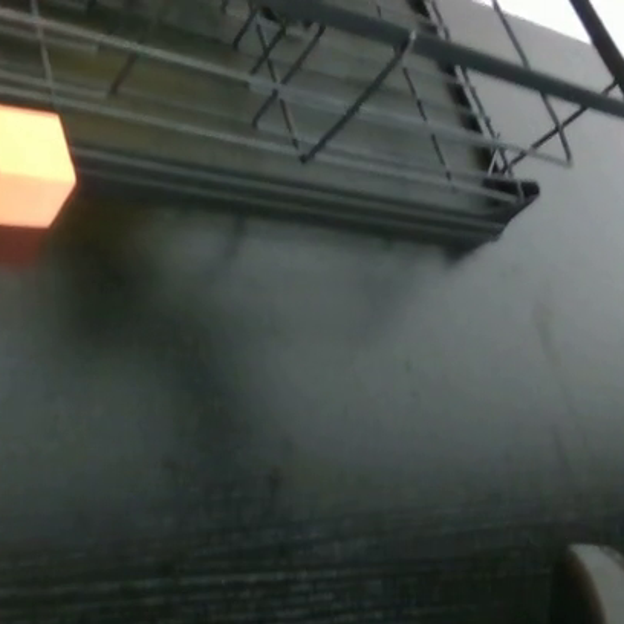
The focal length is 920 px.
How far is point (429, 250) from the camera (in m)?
0.606
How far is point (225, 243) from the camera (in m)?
0.508
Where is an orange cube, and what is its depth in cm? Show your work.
Location: (14, 159)
Endpoints: (13, 224), (22, 108)
Size in pixels = √((22 - 13)² + (224 - 108)²) = 116 px
True size ≈ 5.4 cm
Distance = focal length · true size / size in pixels = 920 · 5.4 / 116 = 42.8 cm
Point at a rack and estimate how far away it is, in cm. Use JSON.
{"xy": [404, 156], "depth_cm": 62.9}
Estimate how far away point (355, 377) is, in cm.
50.6
